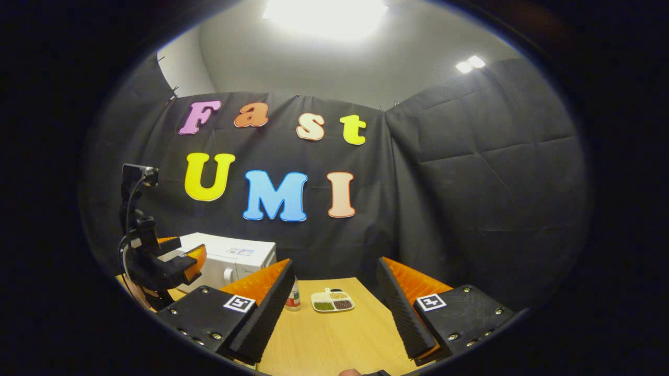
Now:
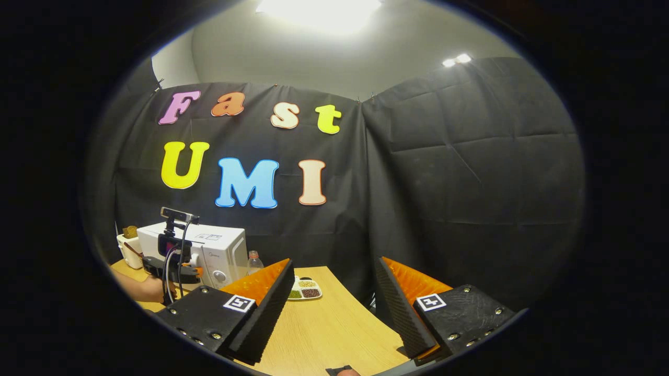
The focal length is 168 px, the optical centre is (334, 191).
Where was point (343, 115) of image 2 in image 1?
[368, 125]
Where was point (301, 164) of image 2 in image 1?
[329, 176]
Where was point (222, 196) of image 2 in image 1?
[250, 208]
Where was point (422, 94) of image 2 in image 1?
[445, 102]
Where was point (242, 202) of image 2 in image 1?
[271, 215]
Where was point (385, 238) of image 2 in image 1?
[416, 249]
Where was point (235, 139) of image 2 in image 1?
[261, 151]
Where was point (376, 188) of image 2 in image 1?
[406, 199]
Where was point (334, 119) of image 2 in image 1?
[359, 129]
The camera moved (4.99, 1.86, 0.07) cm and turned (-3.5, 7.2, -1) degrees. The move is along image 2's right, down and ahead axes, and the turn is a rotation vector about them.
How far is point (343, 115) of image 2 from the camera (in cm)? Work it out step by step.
Same point in image 1: (368, 125)
Lens distortion: too large to triangulate
Depth ≈ 115.7 cm
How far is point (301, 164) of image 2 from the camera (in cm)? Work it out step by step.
Same point in image 1: (329, 176)
Lens distortion: small
Corrected for the turn = (329, 176) rotated by (3.5, -7.2, 1) degrees = (308, 165)
Parallax in x = 308 − 301 = 7 px, too small to triangulate
Depth ≈ 99.5 cm
